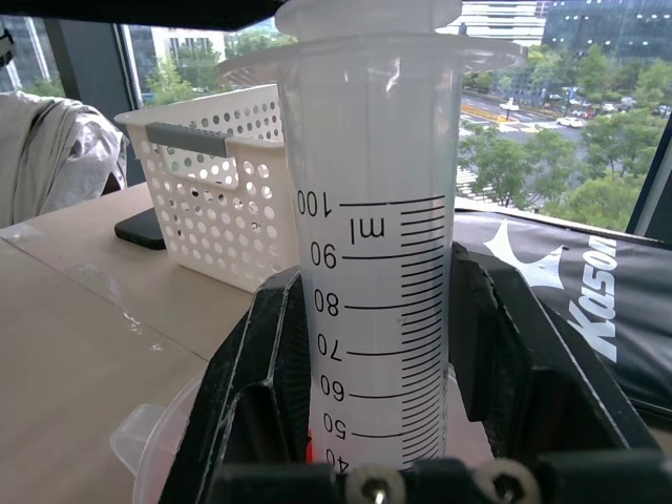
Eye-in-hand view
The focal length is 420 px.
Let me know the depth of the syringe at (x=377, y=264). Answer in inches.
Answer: I'd say 3.1 inches.
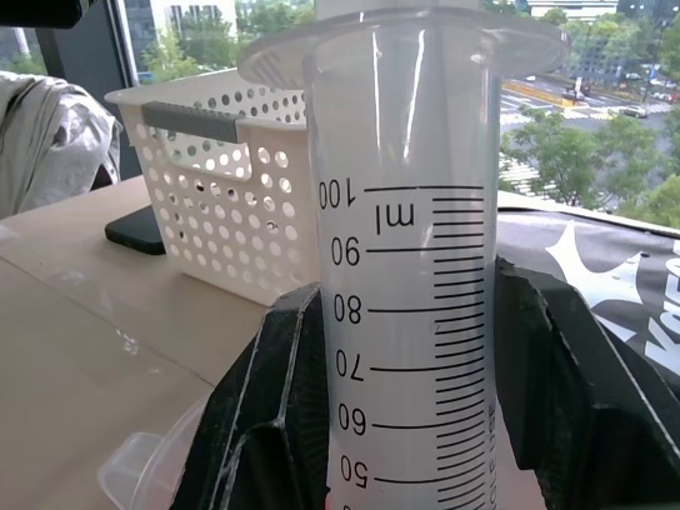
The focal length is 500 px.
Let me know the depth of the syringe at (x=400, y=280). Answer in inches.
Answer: I'd say 3.1 inches.
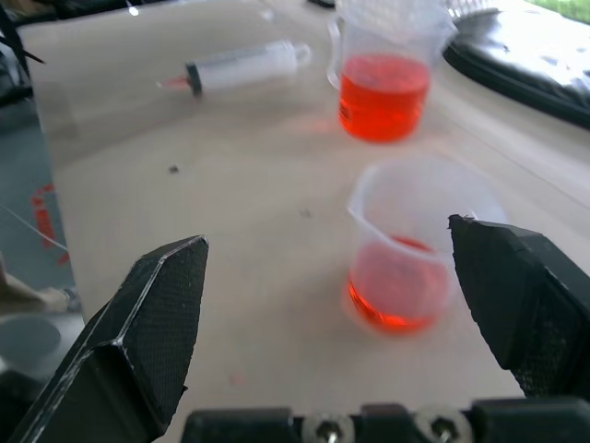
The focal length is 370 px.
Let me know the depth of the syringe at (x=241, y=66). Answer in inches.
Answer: I'd say 16.3 inches.
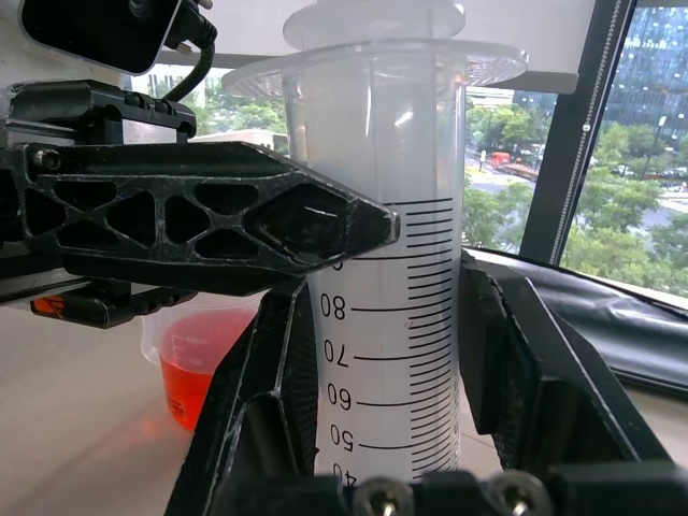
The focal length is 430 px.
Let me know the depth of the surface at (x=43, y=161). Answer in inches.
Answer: I'd say 3.0 inches.
